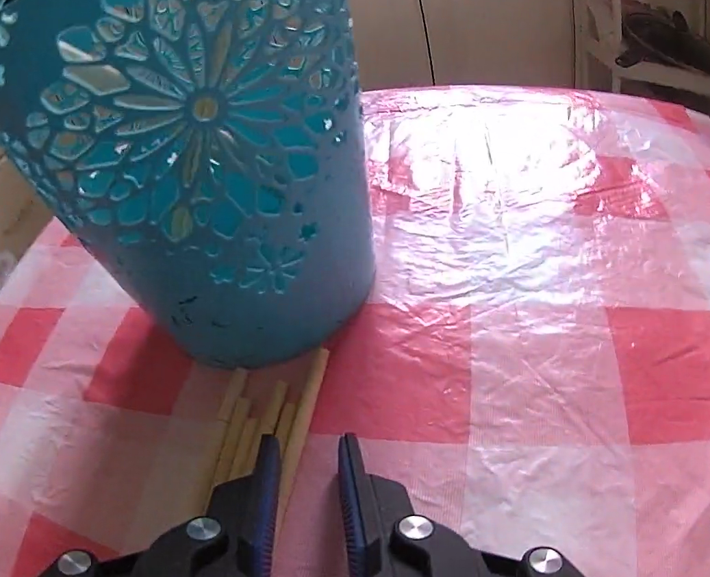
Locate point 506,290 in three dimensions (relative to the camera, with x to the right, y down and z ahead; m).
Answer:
(0.060, -0.001, 0.160)

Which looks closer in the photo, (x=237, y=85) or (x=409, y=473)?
(x=237, y=85)

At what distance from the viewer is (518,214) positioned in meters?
0.190

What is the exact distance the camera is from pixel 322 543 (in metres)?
0.106

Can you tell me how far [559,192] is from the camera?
0.196m

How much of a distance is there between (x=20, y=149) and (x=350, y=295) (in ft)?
0.396

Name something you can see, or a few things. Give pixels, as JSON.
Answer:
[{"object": "white shelf", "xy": [682, 79]}]

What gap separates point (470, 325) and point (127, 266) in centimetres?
11.9

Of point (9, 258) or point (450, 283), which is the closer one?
point (450, 283)

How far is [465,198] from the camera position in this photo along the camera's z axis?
0.669 ft

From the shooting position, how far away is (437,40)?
88.7cm

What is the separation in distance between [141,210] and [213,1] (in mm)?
54

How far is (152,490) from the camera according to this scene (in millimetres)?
124

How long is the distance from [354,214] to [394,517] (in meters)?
0.095

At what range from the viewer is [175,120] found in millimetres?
82

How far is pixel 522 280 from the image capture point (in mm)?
162

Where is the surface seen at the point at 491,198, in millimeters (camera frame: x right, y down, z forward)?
(68, -46, 201)

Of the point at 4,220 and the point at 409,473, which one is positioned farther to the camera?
the point at 4,220
